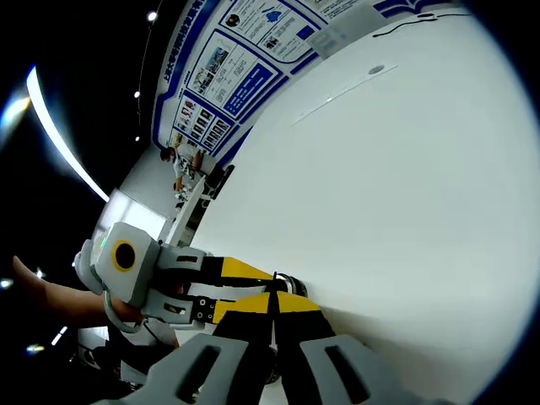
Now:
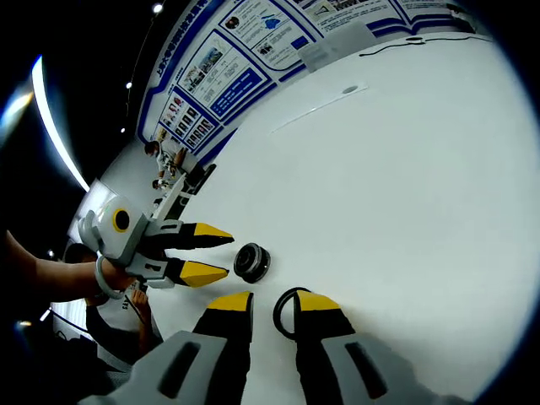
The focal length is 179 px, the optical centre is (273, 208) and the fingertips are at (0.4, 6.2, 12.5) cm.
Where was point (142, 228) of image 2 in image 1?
[152, 259]
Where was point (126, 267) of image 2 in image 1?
[140, 308]
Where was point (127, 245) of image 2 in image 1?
[136, 286]
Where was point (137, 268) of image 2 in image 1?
[154, 310]
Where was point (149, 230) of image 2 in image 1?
[163, 261]
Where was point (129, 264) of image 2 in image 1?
[143, 305]
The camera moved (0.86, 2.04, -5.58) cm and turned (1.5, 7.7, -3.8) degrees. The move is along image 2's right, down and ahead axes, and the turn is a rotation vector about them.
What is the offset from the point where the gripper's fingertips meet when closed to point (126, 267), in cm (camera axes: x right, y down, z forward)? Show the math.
Same point in image 1: (140, 308)
Lens distortion: too large to triangulate
Depth by eye ≈ 15.3 cm
Right of the camera ≈ -17.9 cm
Down from the camera ≈ 7.1 cm
Offset = (right, down, depth) - fingertips = (-17.9, 7.1, 15.3) - (0.4, 6.2, 12.5) = (-18.3, 0.9, 2.8) cm
Between the fingers? no
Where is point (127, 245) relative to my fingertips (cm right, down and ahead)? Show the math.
Same point in image 1: (136, 286)
Lens distortion: too large to triangulate
Depth by eye ≈ 15.0 cm
Right of the camera ≈ -16.5 cm
Down from the camera ≈ 4.2 cm
Offset = (right, down, depth) - fingertips = (-16.5, 4.2, 15.0) - (0.4, 6.2, 12.5) = (-16.9, -2.0, 2.5) cm
Between the fingers? no
